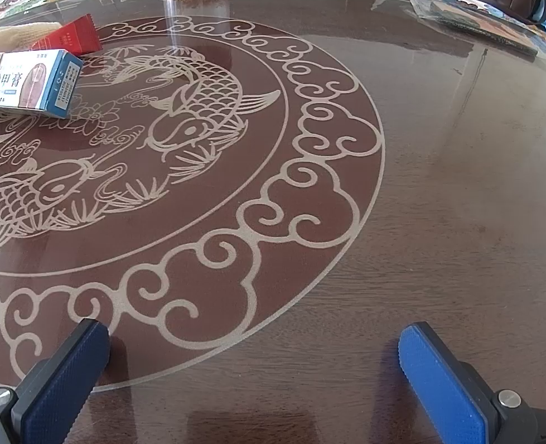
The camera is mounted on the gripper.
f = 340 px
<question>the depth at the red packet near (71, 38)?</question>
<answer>Maybe 228 millimeters.</answer>
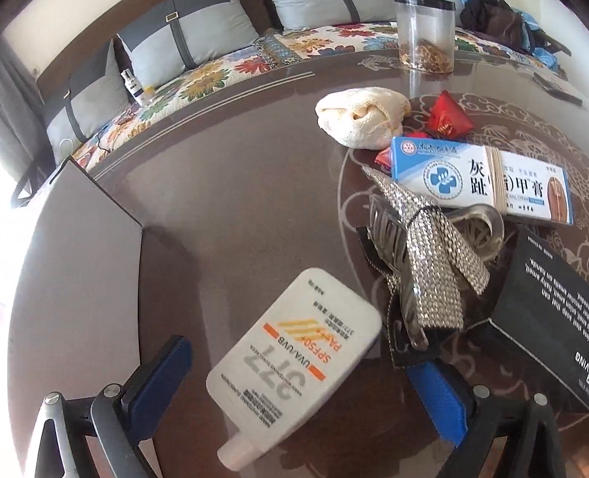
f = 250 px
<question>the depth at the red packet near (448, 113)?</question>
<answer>Maybe 168 millimeters.</answer>
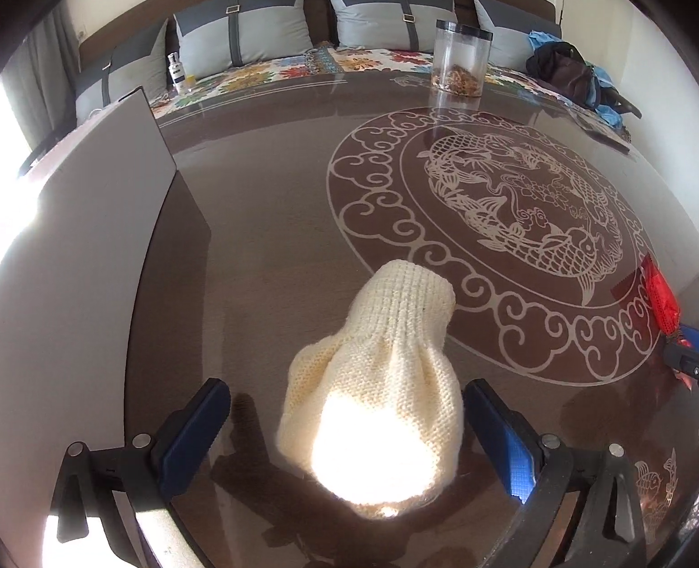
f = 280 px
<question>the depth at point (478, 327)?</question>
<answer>Maybe 127 millimeters.</answer>
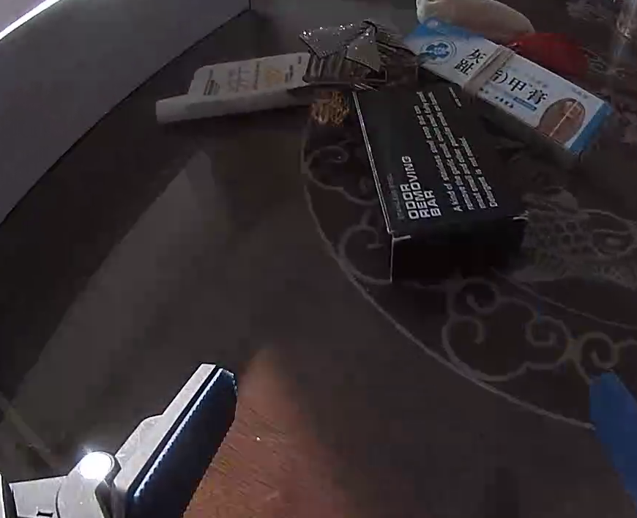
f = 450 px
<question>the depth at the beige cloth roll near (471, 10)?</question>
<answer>Maybe 291 millimeters.</answer>
